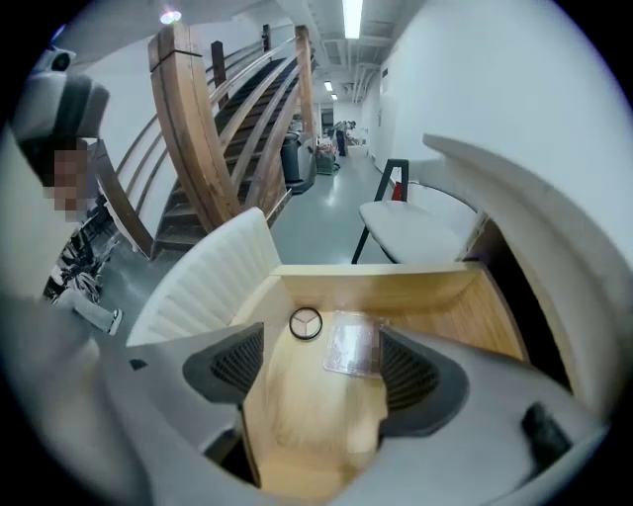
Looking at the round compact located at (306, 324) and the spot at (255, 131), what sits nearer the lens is the round compact located at (306, 324).
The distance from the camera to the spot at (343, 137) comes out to 142.7in.
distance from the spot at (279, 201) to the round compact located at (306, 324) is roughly 59.5in
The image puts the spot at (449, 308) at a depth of 7.8in.
